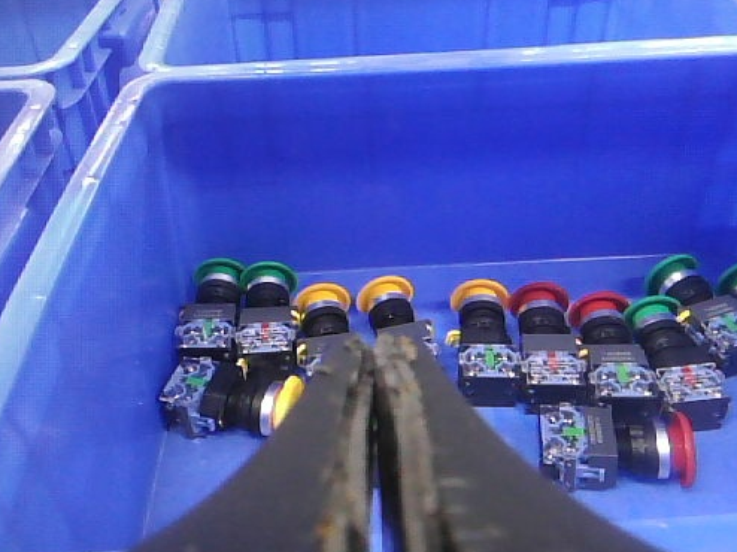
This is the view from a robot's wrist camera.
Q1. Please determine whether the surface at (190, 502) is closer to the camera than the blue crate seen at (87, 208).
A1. No.

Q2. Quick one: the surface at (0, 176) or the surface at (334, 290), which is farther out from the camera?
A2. The surface at (334, 290).

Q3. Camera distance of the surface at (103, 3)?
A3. 0.537 metres.

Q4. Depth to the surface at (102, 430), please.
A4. 0.336 metres.

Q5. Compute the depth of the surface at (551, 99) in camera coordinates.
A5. 0.453 metres.

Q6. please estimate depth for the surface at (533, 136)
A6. 0.469 metres.

